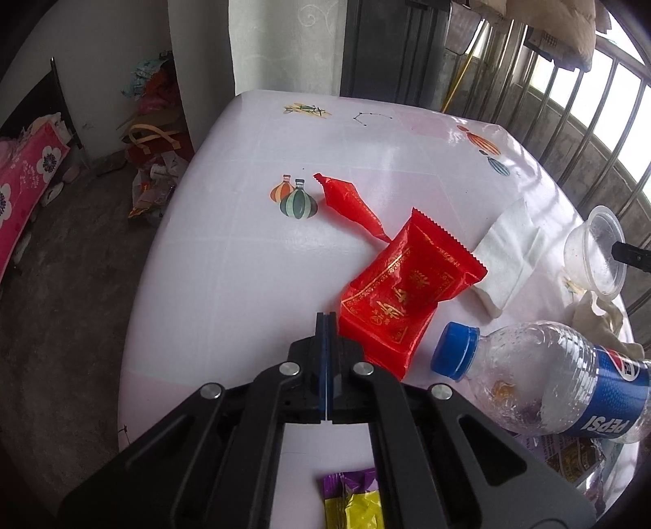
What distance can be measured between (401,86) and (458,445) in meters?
0.86

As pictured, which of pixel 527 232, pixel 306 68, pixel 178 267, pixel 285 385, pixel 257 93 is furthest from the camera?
pixel 306 68

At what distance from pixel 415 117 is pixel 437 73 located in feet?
1.62

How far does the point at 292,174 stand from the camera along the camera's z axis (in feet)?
0.69

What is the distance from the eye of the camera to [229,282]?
0.475 ft

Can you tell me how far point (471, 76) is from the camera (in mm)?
1003

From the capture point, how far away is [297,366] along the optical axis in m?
0.08

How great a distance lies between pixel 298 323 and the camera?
0.440ft

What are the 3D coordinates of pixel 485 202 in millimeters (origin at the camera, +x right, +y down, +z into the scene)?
(167, -61, 219)

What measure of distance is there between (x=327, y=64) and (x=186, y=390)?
2.311 ft

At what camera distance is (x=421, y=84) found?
0.61 meters

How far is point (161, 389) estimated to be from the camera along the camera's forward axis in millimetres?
102

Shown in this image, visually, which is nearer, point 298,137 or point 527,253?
point 527,253

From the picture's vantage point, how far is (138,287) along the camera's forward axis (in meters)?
0.14

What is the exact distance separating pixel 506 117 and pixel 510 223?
1.30 m

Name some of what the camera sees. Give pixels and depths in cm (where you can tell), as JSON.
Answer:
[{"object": "folded white tissue", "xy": [508, 256], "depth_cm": 17.8}, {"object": "empty Pepsi bottle", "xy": [546, 378]}, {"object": "red snack packet", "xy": [406, 293], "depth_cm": 13.9}, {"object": "purple-yellow wrapper", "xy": [353, 499]}, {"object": "white-and-pink table", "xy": [228, 253], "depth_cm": 15.7}]

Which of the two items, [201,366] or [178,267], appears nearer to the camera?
[201,366]

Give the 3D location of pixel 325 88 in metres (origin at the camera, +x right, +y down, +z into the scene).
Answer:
(-0.003, -0.464, 0.556)
